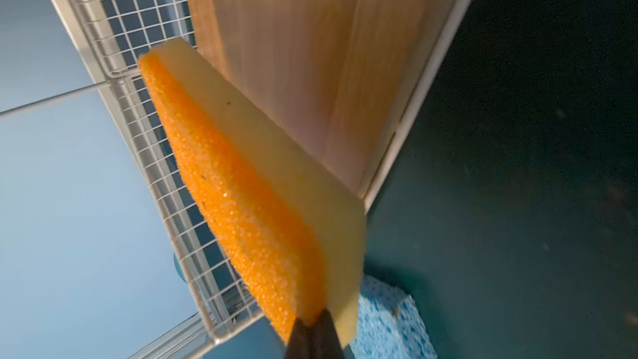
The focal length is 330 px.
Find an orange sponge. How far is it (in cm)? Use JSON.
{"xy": [285, 219], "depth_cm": 7.9}
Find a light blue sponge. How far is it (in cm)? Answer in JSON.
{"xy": [396, 357], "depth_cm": 15.9}
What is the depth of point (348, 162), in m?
0.144
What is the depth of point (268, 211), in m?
0.082
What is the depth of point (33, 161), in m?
0.350
